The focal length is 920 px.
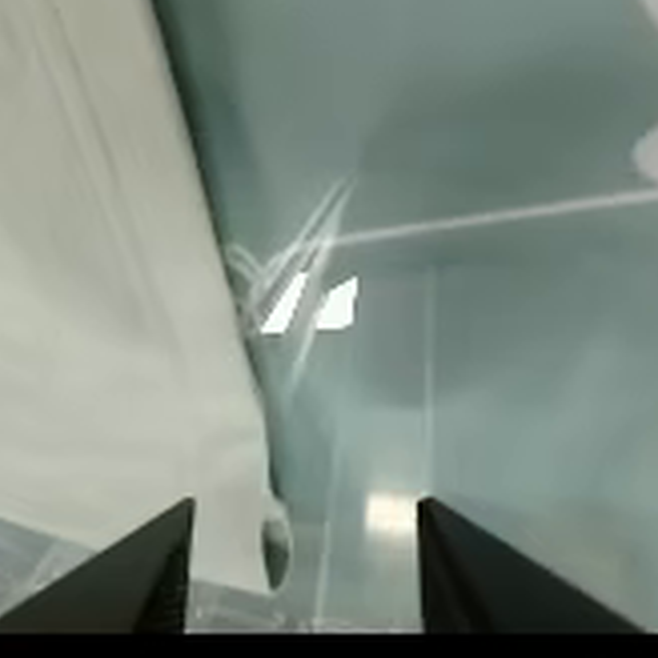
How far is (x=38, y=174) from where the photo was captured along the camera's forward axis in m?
0.186

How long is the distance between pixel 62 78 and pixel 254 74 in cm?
3.7

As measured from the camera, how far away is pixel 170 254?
19.0cm

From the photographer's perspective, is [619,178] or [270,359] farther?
[270,359]

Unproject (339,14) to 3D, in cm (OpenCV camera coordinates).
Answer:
(0.2, -4.9, 14.5)

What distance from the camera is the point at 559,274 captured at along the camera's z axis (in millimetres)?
164

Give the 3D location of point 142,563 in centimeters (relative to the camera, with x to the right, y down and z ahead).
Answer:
(-3.2, 4.0, 15.4)

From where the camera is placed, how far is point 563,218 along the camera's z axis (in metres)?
0.156

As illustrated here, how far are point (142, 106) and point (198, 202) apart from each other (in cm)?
2.2

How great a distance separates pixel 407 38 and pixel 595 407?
83 mm

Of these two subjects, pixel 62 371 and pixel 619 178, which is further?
pixel 62 371

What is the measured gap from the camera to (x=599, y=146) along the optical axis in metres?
0.145

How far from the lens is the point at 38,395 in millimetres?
246

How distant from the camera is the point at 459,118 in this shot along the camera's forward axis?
5.91 inches

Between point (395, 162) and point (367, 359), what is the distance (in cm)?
5.0

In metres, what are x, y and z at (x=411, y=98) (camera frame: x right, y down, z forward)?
(0.013, -0.037, 0.151)

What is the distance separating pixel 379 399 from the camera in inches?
8.02

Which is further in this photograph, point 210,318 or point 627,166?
point 210,318

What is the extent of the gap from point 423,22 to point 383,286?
5.5 cm

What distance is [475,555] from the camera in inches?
6.38

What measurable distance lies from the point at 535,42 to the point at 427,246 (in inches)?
1.74
